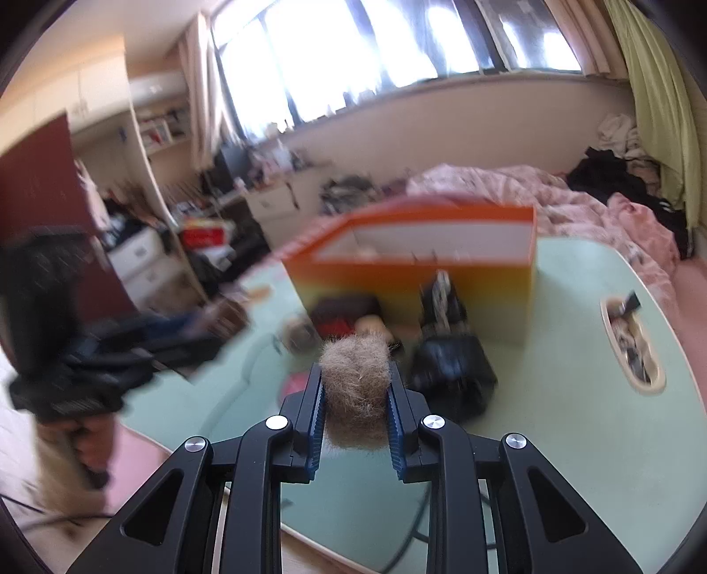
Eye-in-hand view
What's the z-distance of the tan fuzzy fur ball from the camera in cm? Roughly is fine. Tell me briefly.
The camera is 10 centimetres from the tan fuzzy fur ball.

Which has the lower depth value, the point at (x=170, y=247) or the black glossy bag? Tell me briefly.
It's the black glossy bag.

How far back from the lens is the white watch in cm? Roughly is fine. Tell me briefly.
This image doesn't seem to have a white watch in it.

